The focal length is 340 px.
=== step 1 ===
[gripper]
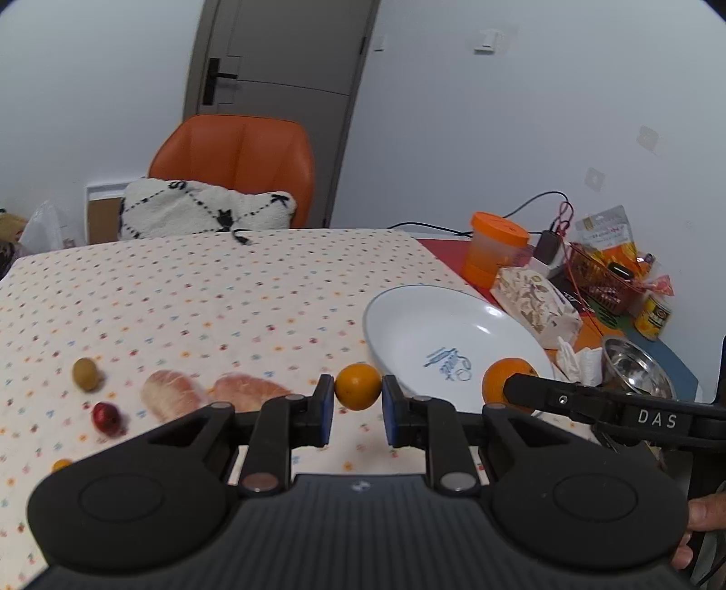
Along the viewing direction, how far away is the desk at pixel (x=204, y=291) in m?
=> It's about 0.357 meters away.
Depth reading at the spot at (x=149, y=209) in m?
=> I'd estimate 0.681 meters.
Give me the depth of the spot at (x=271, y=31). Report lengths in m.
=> Looks like 1.163 meters.
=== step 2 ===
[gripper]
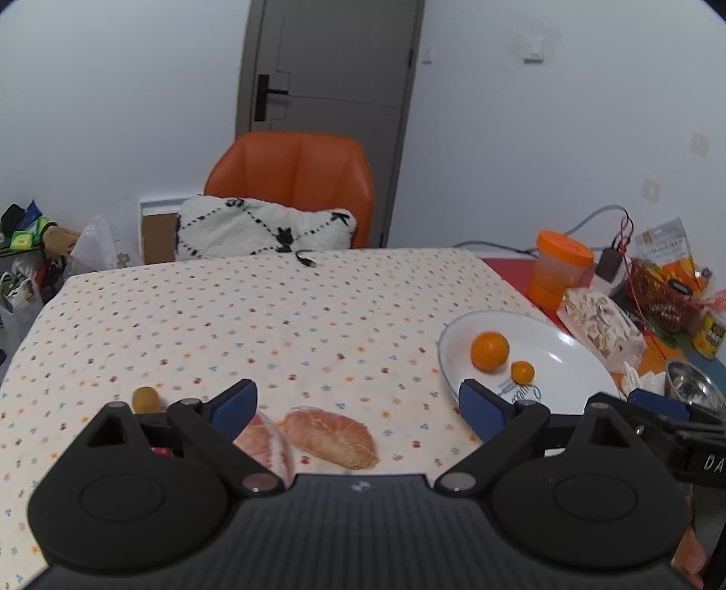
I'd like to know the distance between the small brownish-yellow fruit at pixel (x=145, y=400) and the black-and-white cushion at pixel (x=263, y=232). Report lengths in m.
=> Somewhere around 0.626 meters.
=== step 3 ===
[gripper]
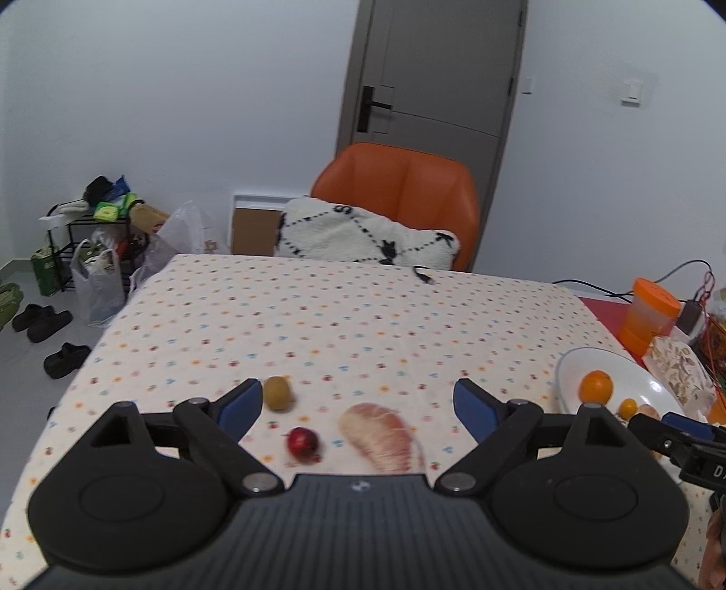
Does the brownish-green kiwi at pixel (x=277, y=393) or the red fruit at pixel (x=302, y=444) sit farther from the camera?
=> The brownish-green kiwi is the farther one.
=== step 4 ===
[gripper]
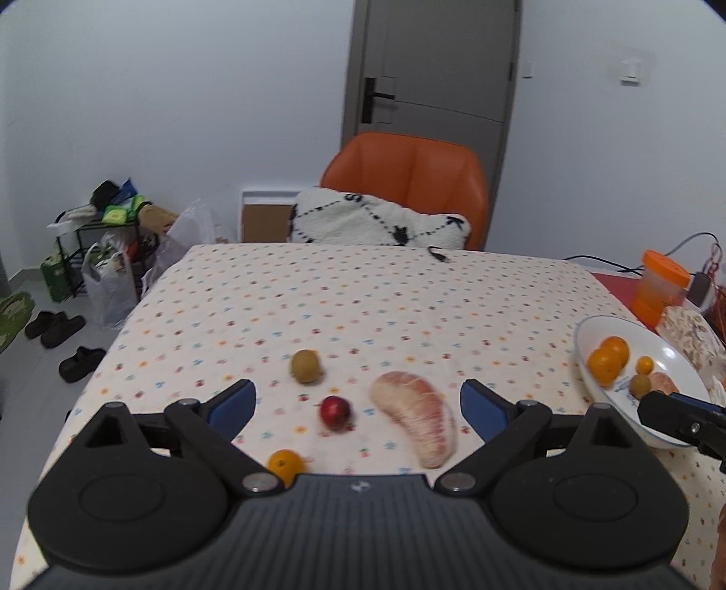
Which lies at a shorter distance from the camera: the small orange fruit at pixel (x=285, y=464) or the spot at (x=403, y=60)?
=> The small orange fruit at pixel (x=285, y=464) is closer to the camera.
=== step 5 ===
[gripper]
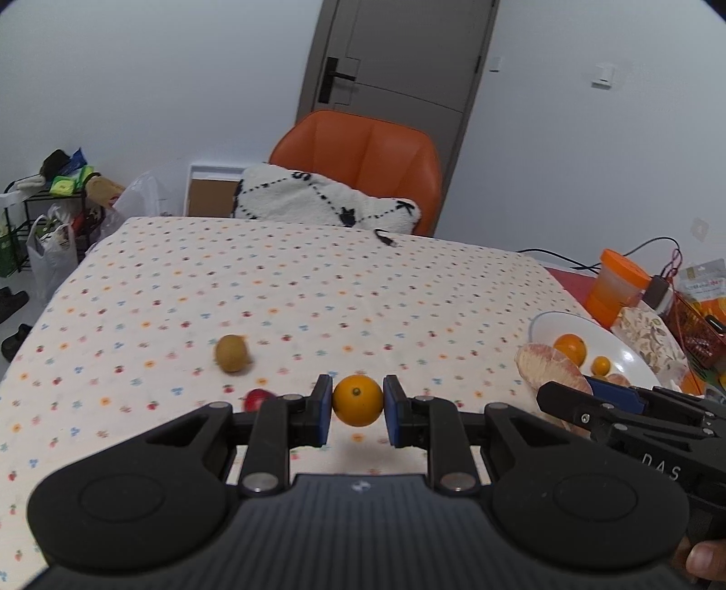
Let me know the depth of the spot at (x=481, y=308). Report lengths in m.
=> Roughly 0.385 meters from the viewpoint.
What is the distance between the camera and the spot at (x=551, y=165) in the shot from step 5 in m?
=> That's 1.055 meters.
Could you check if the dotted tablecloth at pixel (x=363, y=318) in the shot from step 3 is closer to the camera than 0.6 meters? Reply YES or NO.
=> YES.
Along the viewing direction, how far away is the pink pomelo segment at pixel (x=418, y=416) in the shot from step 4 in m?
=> Roughly 0.231 meters.
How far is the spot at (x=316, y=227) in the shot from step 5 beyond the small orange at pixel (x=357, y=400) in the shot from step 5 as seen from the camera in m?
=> Around 0.344 meters, I think.
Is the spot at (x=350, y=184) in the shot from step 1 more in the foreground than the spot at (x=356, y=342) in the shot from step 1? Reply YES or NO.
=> NO.
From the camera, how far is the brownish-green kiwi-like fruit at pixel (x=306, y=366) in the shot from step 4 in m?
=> 0.262 meters, roughly.
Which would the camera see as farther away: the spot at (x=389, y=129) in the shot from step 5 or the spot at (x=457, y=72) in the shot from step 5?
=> That would be the spot at (x=457, y=72) in the shot from step 5.
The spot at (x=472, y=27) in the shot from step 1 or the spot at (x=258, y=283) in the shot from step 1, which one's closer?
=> The spot at (x=258, y=283) in the shot from step 1 is nearer the lens.
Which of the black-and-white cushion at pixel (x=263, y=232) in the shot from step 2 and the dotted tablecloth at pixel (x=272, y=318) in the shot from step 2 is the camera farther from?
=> The black-and-white cushion is farther.
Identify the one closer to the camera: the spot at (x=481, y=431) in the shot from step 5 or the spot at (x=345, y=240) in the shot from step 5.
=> The spot at (x=481, y=431) in the shot from step 5 sits closer.
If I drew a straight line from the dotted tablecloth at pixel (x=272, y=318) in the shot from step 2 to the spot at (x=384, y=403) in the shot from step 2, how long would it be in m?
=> That's roughly 0.161 meters.
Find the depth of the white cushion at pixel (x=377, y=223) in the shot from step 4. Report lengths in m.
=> Somewhere near 0.837 meters.
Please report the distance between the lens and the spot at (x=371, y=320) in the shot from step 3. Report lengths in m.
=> About 0.392 meters from the camera.
